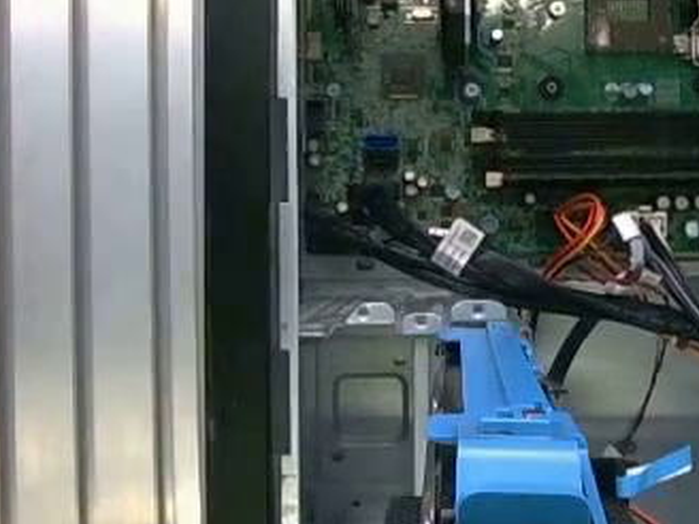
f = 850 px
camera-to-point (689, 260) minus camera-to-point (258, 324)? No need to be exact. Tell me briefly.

Point (689, 260) is 6 in farther back.

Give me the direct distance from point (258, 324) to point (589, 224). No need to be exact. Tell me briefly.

That's roughly 6 in.

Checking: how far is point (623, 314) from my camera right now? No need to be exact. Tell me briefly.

The camera is 14 in from point (623, 314).

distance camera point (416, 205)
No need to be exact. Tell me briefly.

About 16 in from the camera.

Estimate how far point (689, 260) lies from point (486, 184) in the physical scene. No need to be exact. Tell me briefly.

The distance is about 4 in.

